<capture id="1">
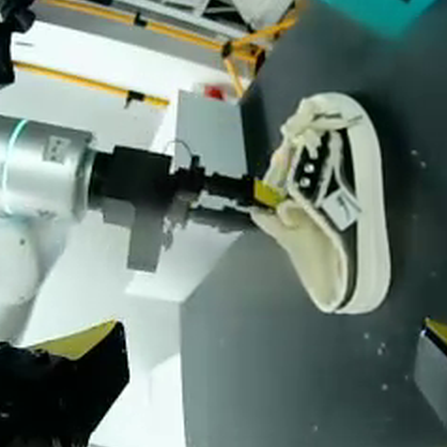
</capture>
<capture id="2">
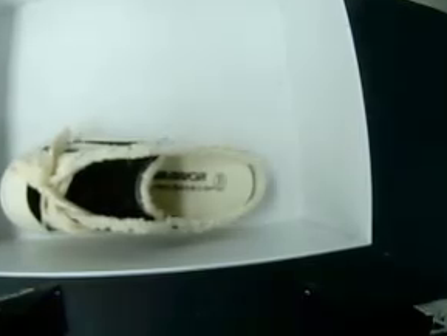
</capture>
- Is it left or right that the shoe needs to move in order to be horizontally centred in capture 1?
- left
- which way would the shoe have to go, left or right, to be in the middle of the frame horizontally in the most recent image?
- right
